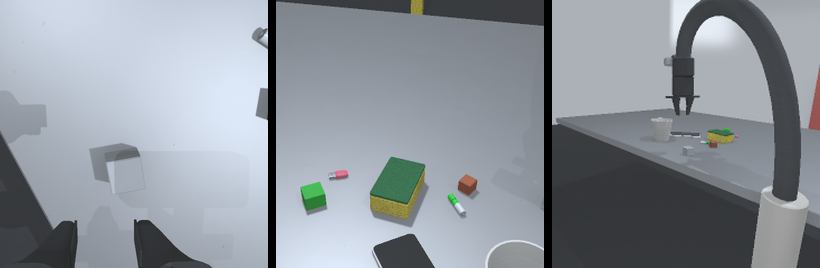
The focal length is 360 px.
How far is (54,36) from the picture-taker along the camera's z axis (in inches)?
11.00

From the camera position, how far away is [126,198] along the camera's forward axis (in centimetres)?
31.8

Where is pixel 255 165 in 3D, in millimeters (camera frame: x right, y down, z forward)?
(103, 27, 324)

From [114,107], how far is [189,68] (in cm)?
6.8

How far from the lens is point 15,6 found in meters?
0.271

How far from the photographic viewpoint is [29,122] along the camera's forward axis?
0.960 feet

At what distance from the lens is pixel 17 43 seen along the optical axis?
277mm

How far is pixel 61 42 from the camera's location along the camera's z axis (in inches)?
11.06

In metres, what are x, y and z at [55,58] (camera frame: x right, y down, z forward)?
(-0.062, -0.060, 0.283)

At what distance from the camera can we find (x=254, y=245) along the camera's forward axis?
342 mm

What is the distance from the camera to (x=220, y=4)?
11.39 inches

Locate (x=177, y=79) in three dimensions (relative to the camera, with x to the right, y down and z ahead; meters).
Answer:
(0.035, -0.044, 0.299)

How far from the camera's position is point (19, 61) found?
0.920 feet
